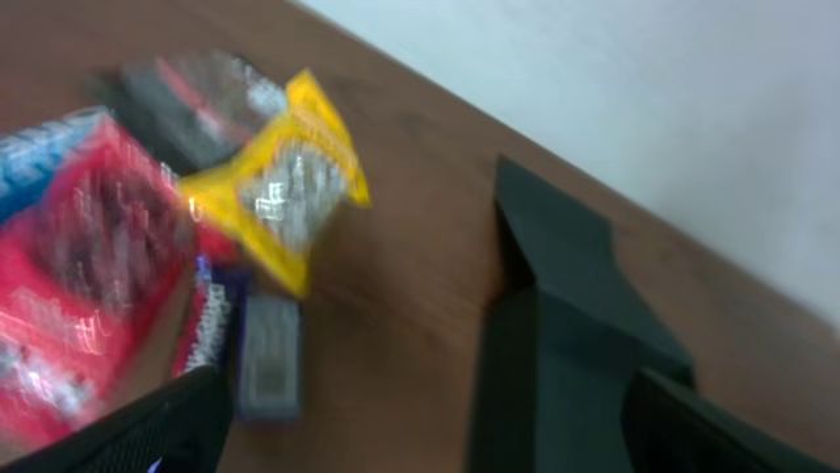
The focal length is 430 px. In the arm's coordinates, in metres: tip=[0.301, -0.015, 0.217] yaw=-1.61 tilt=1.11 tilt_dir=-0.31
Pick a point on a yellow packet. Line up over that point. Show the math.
Yellow packet: at (269, 196)
Spot straight below the gripper: (247, 468)
Offset right in the picture ~ -0.030 m, after correcting for the viewing angle (in raw pixels, the point is right of the landing spot)
Offset up in the picture ~ 0.170 m
Picture right, in the arm's axes = (cos(yaw), sin(yaw)) = (cos(-1.61), sin(-1.61)) = (-0.039, -0.999)
Picture up, in the arm's axes = (-sin(yaw), cos(yaw)) = (0.999, -0.039)
Move = offset right * picture right + offset up * picture up = -0.030 * (-0.039, -0.999) + 0.170 * (0.999, -0.039) = (0.171, 0.023) m
New position = tip + move = (0.301, -0.015) + (0.171, 0.023) = (0.472, 0.008) m
Length of the move = sqrt(0.171**2 + 0.023**2) = 0.173 m
Lined up before moving (within 0.02 m)? 0.173 >= 0.02, so no
